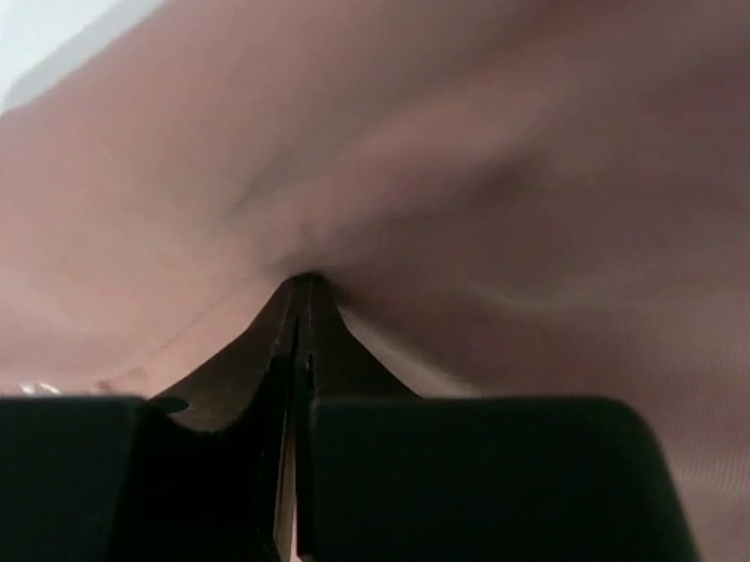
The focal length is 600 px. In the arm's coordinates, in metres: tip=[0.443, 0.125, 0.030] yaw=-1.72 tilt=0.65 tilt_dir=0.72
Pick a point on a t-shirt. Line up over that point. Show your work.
T-shirt: pixel (488, 120)
Spot straight below the gripper: (306, 289)
Error right in the picture: about 0.041 m
Error up in the picture: about 0.051 m
Picture right, in the arm's axes = (cos(yaw), sin(yaw)) = (cos(-1.72), sin(-1.72)) = (-0.149, -0.989)
Picture up, in the arm's axes = (-sin(yaw), cos(yaw)) = (0.989, -0.149)
Move = error right * picture right + error up * picture up = 0.041 * (-0.149, -0.989) + 0.051 * (0.989, -0.149) = (0.044, -0.048) m
Target = tip + move = (0.443, 0.125) + (0.044, -0.048) = (0.487, 0.077) m
Length of the move = sqrt(0.044^2 + (-0.048)^2) = 0.065 m
Already lined up (within 0.02 m)? 0.065 >= 0.02, so no
